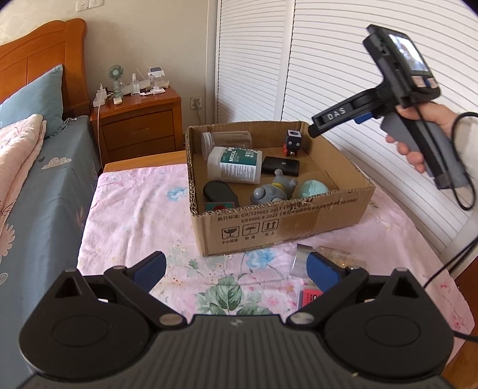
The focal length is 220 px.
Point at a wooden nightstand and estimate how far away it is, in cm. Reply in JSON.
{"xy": [140, 126], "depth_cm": 101.0}
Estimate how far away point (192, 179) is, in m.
0.272
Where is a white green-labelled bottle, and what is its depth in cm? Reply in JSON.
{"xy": [236, 166], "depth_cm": 33.0}
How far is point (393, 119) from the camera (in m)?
0.196
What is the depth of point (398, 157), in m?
0.445
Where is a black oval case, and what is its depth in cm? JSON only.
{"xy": [218, 193], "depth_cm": 32.2}
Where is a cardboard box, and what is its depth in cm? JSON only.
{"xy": [299, 221], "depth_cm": 26.9}
